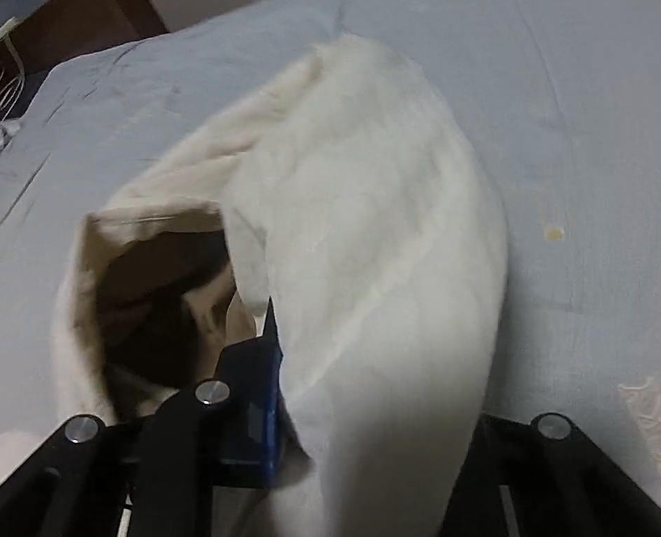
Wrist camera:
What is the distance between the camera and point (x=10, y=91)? 38 inches
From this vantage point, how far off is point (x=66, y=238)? 17 inches
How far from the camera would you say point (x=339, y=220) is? 4 inches
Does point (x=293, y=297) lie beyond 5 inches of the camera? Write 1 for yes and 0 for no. 0
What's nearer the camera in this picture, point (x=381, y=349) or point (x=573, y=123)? Point (x=381, y=349)
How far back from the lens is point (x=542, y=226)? 9 inches
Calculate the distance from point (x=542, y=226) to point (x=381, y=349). 7 inches
